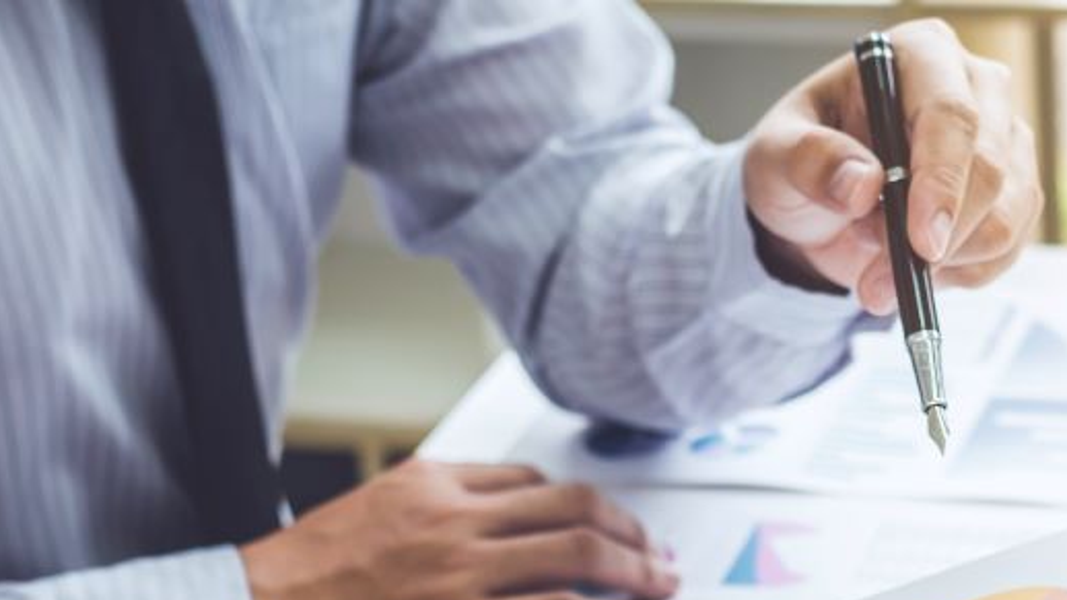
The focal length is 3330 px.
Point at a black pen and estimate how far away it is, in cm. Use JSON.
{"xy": [901, 236], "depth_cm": 111.9}
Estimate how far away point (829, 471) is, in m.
1.272
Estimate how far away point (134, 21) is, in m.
1.221
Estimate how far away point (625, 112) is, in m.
1.360
